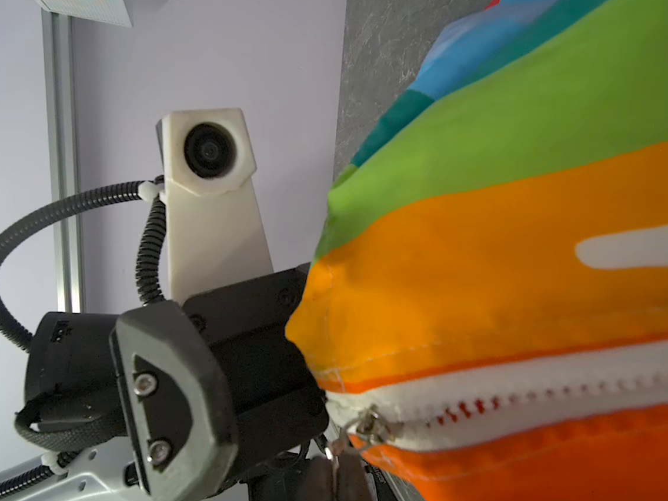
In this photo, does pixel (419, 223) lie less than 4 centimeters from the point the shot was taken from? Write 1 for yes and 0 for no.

0

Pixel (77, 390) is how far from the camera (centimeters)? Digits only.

19.0

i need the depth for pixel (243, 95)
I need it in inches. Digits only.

23.6

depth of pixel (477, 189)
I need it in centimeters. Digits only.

8.4

